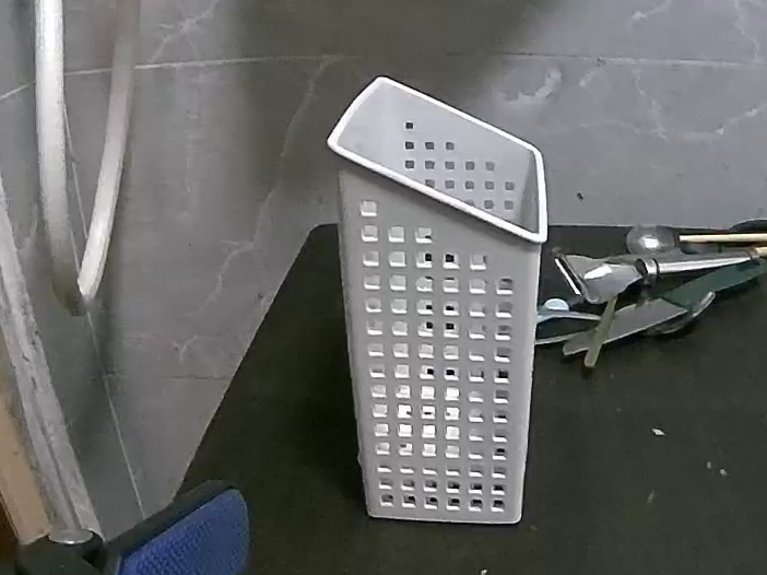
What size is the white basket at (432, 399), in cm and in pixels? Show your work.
Actual span ≈ 19.6 cm
Edge pixels: (429, 97), (470, 523)
Span in pixels = √((470 − 429)² + (523 − 97)²) = 428 px
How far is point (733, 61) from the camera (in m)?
0.608
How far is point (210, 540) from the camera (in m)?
0.123
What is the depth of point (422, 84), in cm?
61.7
